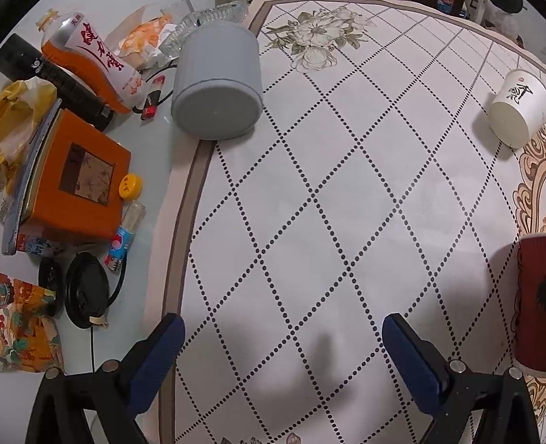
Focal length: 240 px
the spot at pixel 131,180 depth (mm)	235
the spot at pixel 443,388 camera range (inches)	1.9
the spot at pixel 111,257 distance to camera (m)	0.219
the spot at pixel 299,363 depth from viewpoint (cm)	15.8
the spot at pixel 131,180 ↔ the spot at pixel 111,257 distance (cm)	8.7
